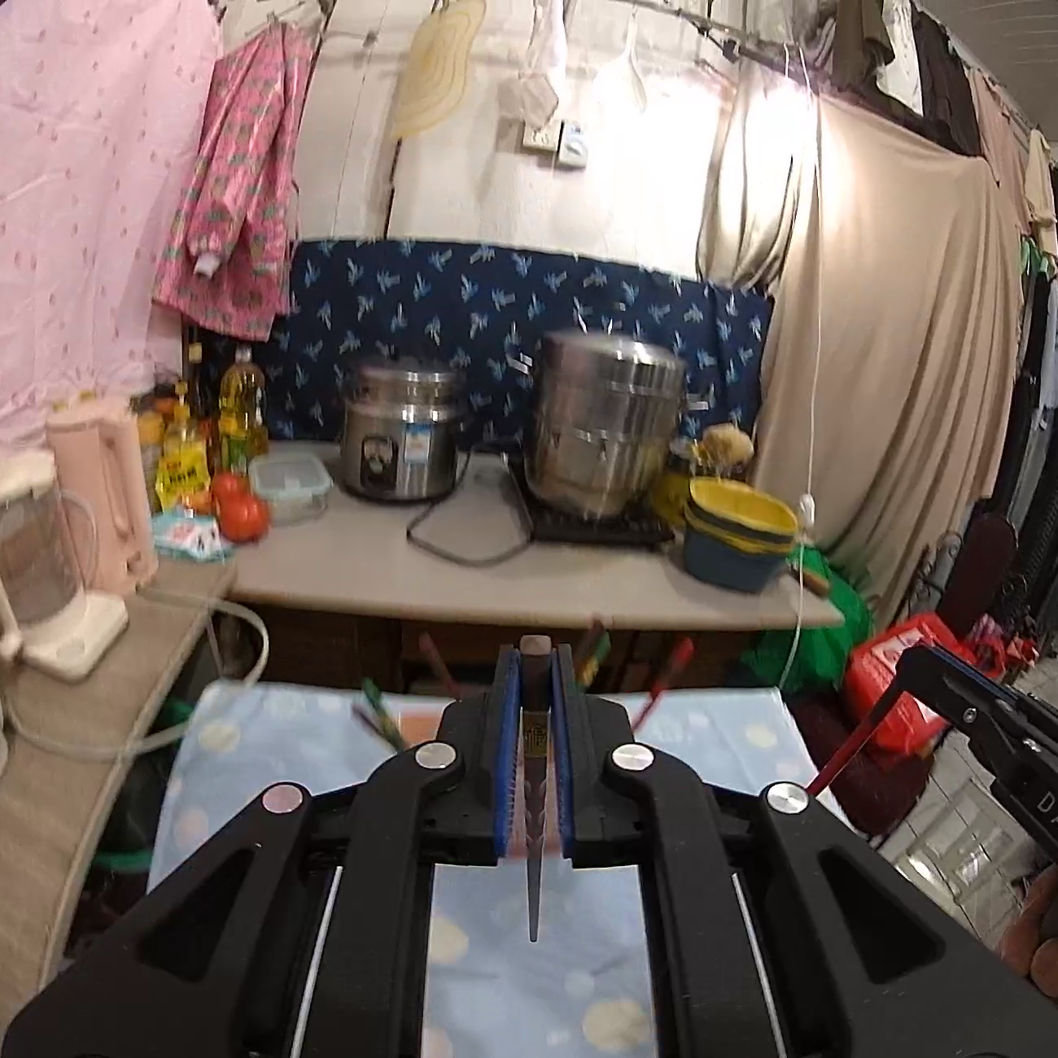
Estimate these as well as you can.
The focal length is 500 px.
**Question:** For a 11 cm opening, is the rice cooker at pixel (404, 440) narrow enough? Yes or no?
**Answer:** no

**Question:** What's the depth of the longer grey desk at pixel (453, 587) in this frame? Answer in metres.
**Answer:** about 0.734 m

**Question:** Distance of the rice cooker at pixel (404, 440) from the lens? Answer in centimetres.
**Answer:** about 87.3 cm

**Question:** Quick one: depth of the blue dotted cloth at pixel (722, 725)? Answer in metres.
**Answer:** about 0.578 m

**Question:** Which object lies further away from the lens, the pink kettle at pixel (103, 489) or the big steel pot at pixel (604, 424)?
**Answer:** the big steel pot

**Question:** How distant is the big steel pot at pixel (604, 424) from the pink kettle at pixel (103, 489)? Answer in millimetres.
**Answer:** about 754 mm

